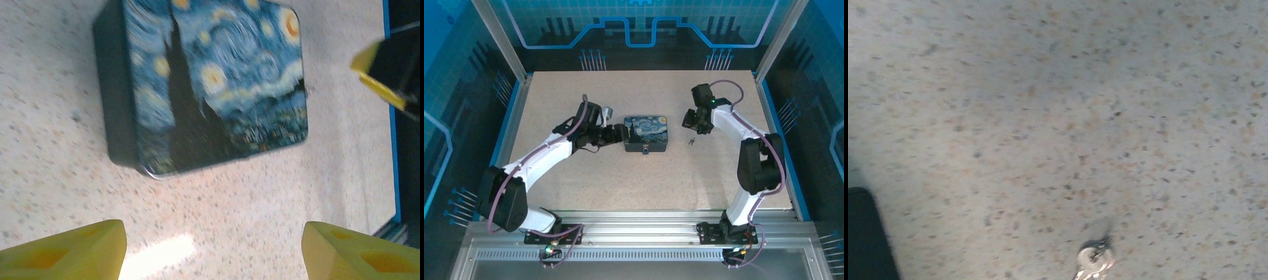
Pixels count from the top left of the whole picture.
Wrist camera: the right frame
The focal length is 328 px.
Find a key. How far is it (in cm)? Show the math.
Position in the image: (1092, 270)
Opposite edges: (1077, 263), (1107, 271)
Size in the image = sqrt((1107 - 1077)^2 + (271 - 263)^2) = 31 px
True size: about 1.6 cm
Depth = focal length * true size / size in the image = 328 * 1.6 / 31 = 16.9 cm
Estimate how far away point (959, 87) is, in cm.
17.3
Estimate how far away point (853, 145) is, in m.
0.189
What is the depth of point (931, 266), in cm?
18.9
